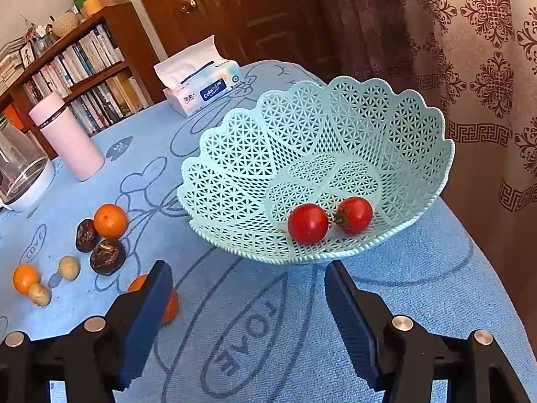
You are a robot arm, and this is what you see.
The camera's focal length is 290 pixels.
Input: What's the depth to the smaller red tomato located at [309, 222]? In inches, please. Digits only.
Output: 7.8
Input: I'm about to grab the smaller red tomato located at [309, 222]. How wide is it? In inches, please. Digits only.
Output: 1.1
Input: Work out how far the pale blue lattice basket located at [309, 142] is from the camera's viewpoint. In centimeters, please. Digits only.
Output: 29.3
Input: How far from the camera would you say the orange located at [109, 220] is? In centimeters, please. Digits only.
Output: 29.2
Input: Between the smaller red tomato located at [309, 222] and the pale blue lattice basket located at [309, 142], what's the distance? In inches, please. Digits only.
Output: 4.8
